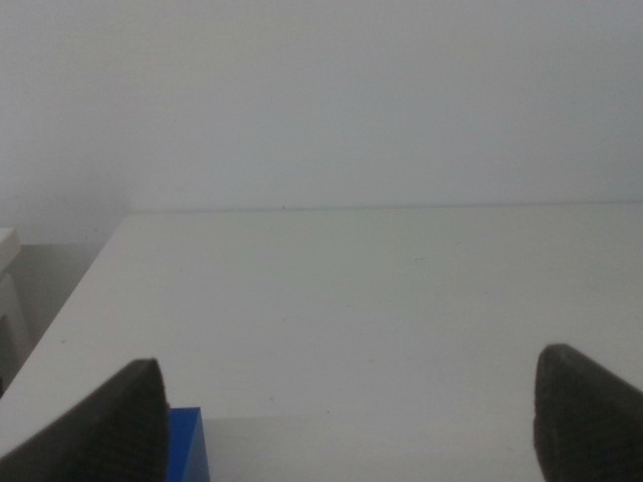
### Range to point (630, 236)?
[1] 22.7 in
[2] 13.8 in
1

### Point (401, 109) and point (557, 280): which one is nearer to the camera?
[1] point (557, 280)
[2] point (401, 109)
1

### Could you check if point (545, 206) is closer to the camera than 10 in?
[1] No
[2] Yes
1

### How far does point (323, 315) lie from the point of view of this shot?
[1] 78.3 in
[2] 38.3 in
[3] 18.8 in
3

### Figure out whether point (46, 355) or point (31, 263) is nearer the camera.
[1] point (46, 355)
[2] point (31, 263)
1

